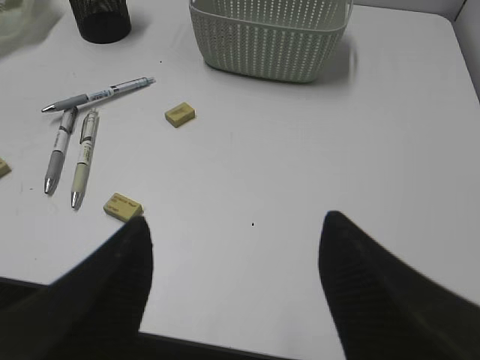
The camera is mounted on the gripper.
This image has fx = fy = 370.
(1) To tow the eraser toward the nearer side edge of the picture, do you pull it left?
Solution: Yes.
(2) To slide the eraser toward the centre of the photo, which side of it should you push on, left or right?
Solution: Left.
